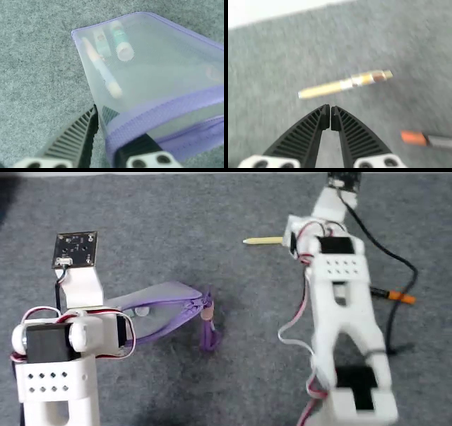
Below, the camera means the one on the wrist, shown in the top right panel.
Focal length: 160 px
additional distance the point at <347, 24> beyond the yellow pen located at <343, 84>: 4.1 cm.
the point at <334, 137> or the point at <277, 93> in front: The point at <334, 137>.
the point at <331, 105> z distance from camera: 24.5 cm.
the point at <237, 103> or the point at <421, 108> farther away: The point at <237, 103>.
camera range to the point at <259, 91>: 27.4 cm.
